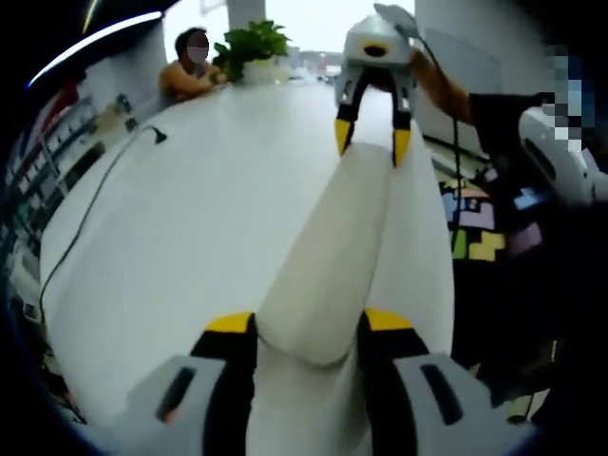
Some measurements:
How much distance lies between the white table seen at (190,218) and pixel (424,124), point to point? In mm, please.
2422 mm

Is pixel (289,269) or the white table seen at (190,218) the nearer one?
pixel (289,269)

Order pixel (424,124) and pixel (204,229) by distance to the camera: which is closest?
pixel (204,229)

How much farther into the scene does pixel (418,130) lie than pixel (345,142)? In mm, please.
118 mm

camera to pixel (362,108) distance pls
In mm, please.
421 mm

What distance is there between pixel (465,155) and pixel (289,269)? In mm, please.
2656 mm

